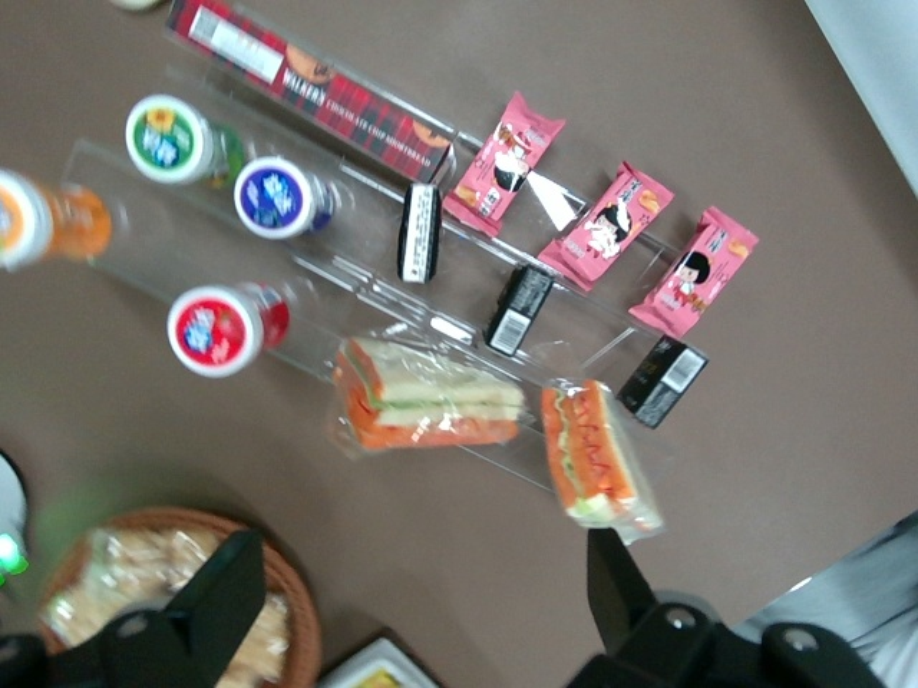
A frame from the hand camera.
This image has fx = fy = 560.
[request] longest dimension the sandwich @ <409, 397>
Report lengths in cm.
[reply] About 13.5cm
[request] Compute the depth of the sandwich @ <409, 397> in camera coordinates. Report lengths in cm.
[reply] About 34.0cm
